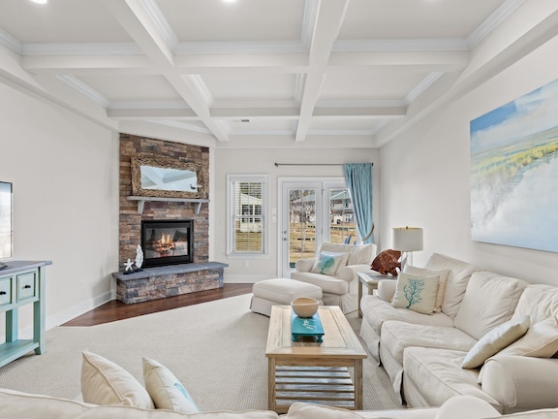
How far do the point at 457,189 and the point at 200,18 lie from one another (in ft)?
9.87

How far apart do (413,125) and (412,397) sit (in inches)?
152

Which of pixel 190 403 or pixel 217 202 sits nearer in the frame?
pixel 190 403

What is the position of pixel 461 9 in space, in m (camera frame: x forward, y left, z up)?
(2.70, -1.38, 1.52)

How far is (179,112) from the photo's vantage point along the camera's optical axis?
4.96 metres

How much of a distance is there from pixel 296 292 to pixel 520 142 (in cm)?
272

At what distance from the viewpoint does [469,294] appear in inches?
113

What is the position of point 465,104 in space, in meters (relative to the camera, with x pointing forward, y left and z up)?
(3.64, -1.90, 1.07)

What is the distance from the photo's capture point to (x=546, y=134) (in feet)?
8.10

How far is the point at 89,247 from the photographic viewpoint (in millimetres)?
4767

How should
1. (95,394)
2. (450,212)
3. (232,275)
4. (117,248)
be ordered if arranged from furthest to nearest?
1. (232,275)
2. (117,248)
3. (450,212)
4. (95,394)

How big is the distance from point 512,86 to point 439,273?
1683 millimetres

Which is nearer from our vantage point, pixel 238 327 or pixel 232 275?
pixel 238 327

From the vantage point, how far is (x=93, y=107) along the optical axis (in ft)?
15.0

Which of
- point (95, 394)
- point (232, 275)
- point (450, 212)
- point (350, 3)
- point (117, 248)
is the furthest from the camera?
point (232, 275)

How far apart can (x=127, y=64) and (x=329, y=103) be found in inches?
105

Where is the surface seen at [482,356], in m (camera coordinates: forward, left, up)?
(2.02, -1.15, -0.83)

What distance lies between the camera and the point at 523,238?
273 centimetres

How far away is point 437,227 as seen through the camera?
14.0 feet

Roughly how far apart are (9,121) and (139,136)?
2333 millimetres

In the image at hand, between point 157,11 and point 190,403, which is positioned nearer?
point 190,403

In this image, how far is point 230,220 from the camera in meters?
6.83

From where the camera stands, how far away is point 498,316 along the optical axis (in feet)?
8.11
